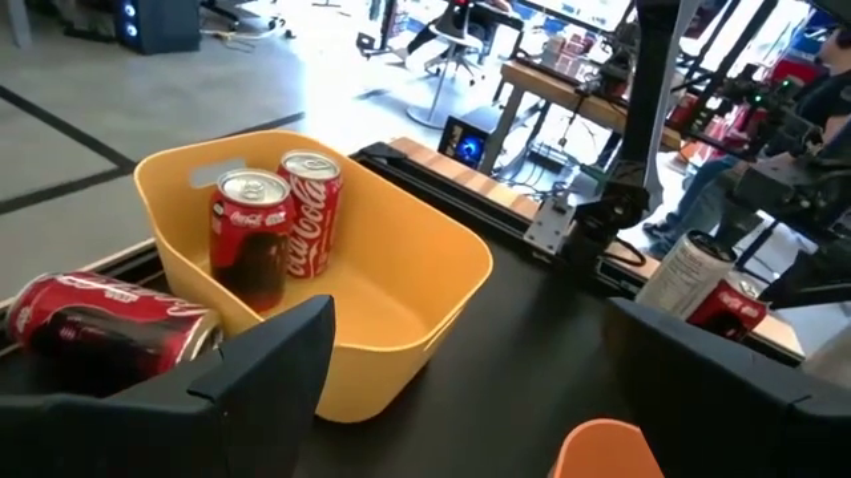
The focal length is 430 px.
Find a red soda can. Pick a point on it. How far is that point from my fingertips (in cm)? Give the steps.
Where the fingertips would meet: pixel (469, 318), depth ≈ 11.0 cm
Red soda can: pixel (253, 217), depth ≈ 33.4 cm
Forward = object depth − fingertip depth = 33.4 − 11.0 = 22.4 cm
Right of the fingertips ≈ -14.7 cm
Down from the fingertips ≈ -3.9 cm
Distance = √(forward² + right² + down²) = √(22.4² + (-14.7)² + (-3.9)²) = 27.1 cm
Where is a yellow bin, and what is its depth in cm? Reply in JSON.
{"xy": [412, 263], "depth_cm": 44.1}
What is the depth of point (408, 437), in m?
0.35
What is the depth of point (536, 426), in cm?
39.4
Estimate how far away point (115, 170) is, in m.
1.86
